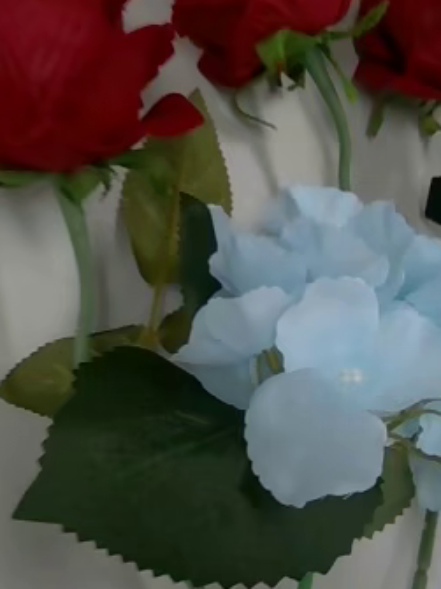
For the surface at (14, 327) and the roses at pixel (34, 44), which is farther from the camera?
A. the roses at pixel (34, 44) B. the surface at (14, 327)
B. the surface at (14, 327)
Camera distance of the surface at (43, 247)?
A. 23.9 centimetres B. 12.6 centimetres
A. 23.9 centimetres
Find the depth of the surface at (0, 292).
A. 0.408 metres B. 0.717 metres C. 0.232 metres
C. 0.232 metres
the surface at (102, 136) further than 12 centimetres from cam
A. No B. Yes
B. Yes
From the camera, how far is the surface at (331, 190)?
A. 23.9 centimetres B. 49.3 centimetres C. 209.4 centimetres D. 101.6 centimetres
A. 23.9 centimetres
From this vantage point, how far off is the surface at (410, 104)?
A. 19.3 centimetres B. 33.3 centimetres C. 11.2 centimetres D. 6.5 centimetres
B. 33.3 centimetres
